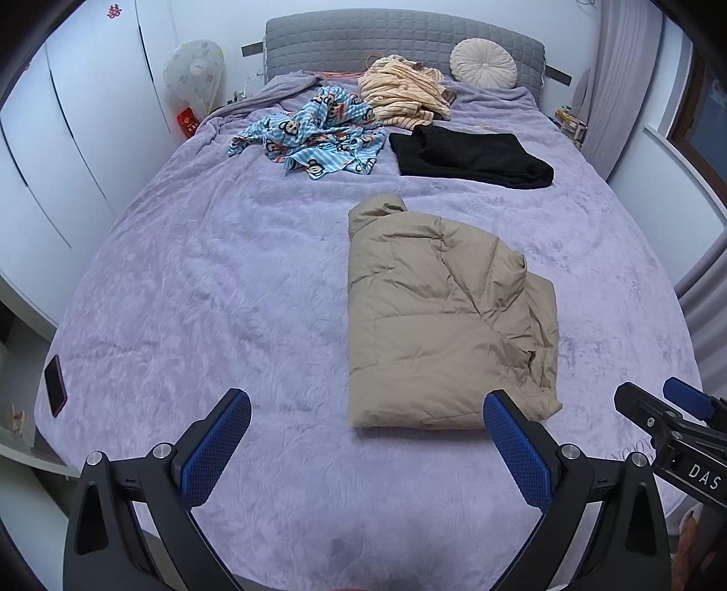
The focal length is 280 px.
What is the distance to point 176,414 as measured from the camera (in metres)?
0.335

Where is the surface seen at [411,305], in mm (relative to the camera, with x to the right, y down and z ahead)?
(54, -7, 330)

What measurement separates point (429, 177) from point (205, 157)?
2.259 feet

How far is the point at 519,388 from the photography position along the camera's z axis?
298mm

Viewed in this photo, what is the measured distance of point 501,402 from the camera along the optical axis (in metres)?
0.092

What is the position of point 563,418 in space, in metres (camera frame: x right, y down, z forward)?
(0.296, 0.160, 0.324)

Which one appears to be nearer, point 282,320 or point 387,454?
point 387,454

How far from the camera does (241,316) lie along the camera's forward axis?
432 millimetres

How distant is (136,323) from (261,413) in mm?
335

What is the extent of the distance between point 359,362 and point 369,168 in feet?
1.684

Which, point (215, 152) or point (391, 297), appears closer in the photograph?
point (391, 297)

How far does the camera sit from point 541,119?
877 mm

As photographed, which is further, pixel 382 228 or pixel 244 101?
pixel 244 101

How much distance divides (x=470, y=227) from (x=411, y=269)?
110 millimetres

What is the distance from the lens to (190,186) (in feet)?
2.096

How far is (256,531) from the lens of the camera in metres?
0.255

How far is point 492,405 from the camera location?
0.315 ft

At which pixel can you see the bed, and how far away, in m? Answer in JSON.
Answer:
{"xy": [218, 282], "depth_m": 0.467}
